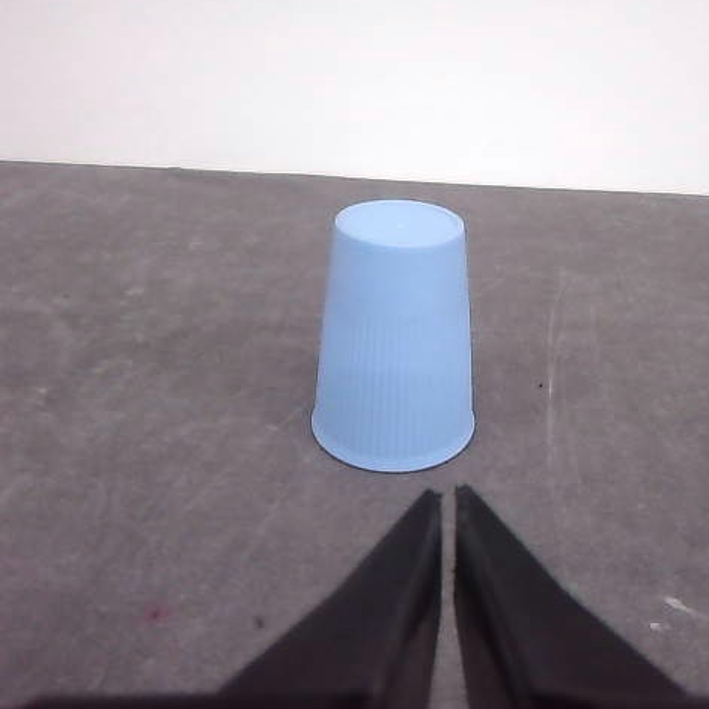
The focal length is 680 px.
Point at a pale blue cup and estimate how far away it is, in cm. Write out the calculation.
Location: (395, 396)
Edge pixels: (392, 200), (392, 471)
Size in pixels = 471 - 200 = 271 px
Physical size ≈ 12.6 cm
Depth = focal length · physical size / size in pixels = 680 · 12.6 / 271 = 31.6 cm
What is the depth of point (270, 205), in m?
0.619
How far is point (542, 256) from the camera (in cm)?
55.7
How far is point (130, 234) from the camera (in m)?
0.539
